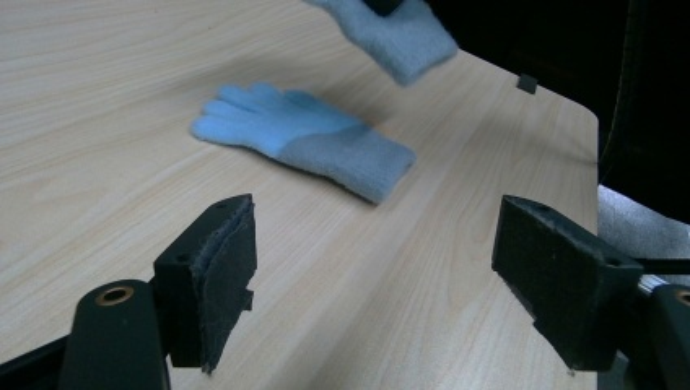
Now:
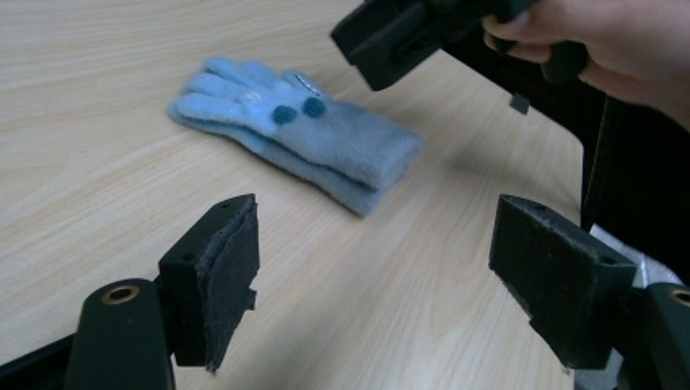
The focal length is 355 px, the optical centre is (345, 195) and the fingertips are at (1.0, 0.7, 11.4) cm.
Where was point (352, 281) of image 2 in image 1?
[370, 267]
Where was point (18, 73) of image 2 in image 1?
[61, 115]
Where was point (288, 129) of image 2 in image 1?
[297, 145]
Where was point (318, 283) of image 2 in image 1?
[338, 270]
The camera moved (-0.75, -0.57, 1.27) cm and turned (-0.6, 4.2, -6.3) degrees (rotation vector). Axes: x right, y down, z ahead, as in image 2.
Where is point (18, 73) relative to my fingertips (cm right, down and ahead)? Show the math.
Same point in image 1: (61, 115)
Lens distortion: small, but the point shifts too little to triangulate reliably
Depth by eye ≈ 17.0 cm
Right of the camera ≈ -15.8 cm
Down from the camera ≈ -5.9 cm
From the fingertips = (right, down, depth) - fingertips = (-15.8, -5.9, 17.0) - (1.0, 0.7, 11.4) = (-16.8, -6.6, 5.6) cm
Between the fingers? no
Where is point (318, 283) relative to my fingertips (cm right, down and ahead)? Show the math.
Same point in image 1: (338, 270)
Lens distortion: small
Without the rotation = (338, 270) rotated by (0.6, -4.2, 6.3) degrees = (304, 264)
Shift in y = 264 - 283 = -19 px
Pixels from centre = 264 - 195 = 69 px
Depth = (focal length * move down - pixels from centre * move ahead) / shift = (355 * (-0.57) - 69 * 1.27) / (-19) = (-202.35 - 87.63) / (-19) = -289.98 / (-19) = 15.3 cm
Right of the camera = (x - centre x) * depth / focal length = (318 - 345) * 15.3 / 355 = -1.2 cm
Down from the camera = (y - centre y) * depth / focal length = (283 - 195) * 15.3 / 355 = 3.8 cm
From the fingertips = (right, down, depth) - fingertips = (-1.2, 3.8, 15.3) - (1.0, 0.7, 11.4) = (-2.2, 3.1, 3.9) cm
Between the fingers? no
